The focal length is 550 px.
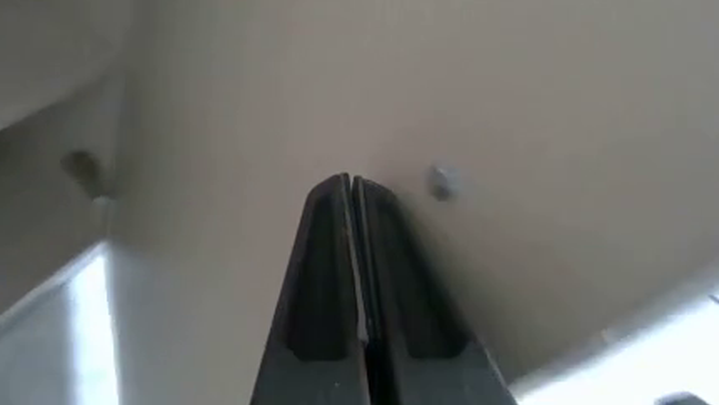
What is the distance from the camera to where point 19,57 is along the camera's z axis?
395mm

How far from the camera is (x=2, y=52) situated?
0.39 metres

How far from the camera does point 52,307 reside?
63.8cm

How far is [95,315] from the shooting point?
26.24 inches

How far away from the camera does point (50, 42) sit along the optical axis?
409 mm

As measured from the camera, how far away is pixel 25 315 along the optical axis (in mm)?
613

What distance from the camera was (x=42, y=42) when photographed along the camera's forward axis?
16.03 inches

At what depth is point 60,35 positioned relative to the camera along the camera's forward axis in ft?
1.36
